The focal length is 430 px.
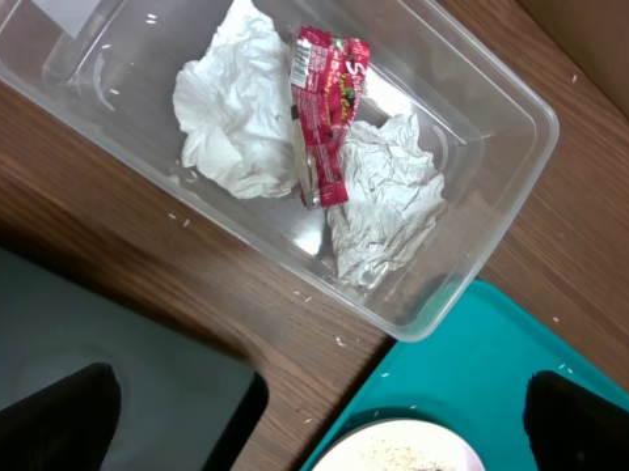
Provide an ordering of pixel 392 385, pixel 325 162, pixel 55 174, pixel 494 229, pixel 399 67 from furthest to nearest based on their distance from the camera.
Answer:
1. pixel 392 385
2. pixel 399 67
3. pixel 55 174
4. pixel 325 162
5. pixel 494 229

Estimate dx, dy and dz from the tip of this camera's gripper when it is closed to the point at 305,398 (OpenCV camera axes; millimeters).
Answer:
(-9, 111, 283)

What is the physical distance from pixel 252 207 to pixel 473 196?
0.182m

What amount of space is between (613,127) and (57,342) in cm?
53.8

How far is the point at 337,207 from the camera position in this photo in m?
0.345

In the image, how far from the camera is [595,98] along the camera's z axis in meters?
0.404

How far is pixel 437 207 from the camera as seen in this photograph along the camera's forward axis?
355 millimetres

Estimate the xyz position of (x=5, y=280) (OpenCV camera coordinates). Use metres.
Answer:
(-0.234, 0.034, 0.325)

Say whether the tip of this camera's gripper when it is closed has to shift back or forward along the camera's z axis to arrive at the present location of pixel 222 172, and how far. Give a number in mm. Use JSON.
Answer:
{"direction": "forward", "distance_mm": 226}

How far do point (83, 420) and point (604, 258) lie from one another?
0.480 metres

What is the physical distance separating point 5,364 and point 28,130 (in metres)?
0.180

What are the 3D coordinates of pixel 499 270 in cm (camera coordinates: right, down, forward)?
(17.8, 3.3, 40.2)

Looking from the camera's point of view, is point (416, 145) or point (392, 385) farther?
point (392, 385)

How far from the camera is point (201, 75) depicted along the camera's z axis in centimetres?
32.0

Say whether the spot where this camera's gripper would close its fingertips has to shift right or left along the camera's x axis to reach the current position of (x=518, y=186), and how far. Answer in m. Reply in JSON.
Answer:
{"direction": "right", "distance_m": 0.137}

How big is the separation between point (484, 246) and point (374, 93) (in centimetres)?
16.3

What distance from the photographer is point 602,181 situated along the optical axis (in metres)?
0.413

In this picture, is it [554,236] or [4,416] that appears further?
[554,236]

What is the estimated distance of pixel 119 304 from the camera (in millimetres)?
341

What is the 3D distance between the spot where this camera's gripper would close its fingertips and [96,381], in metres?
0.047

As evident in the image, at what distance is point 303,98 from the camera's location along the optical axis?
31.2 cm

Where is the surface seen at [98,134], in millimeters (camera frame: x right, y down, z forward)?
(-121, -57, 240)

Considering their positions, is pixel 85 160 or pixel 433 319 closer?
pixel 433 319

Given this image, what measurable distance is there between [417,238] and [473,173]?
0.081 meters

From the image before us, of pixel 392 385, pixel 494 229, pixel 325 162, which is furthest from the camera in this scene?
pixel 392 385

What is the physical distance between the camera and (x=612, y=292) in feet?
1.398

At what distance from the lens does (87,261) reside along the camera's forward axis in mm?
337
